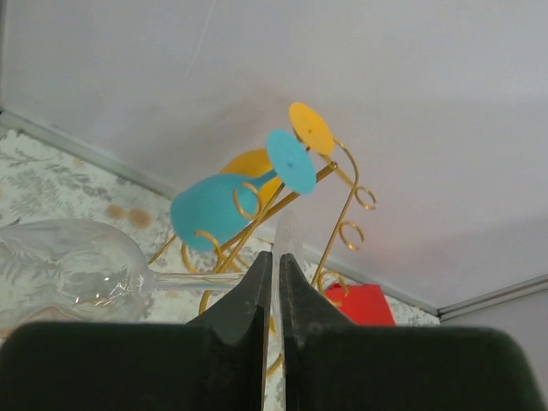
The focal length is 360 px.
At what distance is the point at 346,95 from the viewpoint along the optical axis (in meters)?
0.513

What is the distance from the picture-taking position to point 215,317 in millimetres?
80

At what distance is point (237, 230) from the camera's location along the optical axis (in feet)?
1.390

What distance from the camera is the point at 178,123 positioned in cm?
57.6

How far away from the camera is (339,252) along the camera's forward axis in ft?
2.795

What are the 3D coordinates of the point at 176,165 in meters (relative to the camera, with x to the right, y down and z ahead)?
(-0.175, -0.072, 0.651)

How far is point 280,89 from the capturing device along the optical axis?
51.4 centimetres

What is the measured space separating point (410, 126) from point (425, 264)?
1.490 ft

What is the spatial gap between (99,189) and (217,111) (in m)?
0.244

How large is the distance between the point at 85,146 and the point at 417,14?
0.546 meters

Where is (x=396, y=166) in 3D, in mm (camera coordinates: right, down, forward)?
(211, -67, 616)

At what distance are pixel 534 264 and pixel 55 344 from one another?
41.32 inches

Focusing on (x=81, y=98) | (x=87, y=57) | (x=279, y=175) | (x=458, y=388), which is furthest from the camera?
(x=81, y=98)

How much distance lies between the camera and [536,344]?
846mm

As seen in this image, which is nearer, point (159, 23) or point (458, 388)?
point (458, 388)

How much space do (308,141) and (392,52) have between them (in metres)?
0.171

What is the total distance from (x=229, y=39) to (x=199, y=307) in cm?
40.0

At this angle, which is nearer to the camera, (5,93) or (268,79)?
(268,79)

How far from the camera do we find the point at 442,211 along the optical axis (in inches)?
27.78

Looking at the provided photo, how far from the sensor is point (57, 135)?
1.979 feet

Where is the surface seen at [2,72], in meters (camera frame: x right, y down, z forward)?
(-0.391, -0.192, 0.523)

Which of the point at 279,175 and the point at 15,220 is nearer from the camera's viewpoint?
the point at 279,175

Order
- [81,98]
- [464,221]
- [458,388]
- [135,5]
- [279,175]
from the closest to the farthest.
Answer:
[458,388], [279,175], [135,5], [81,98], [464,221]
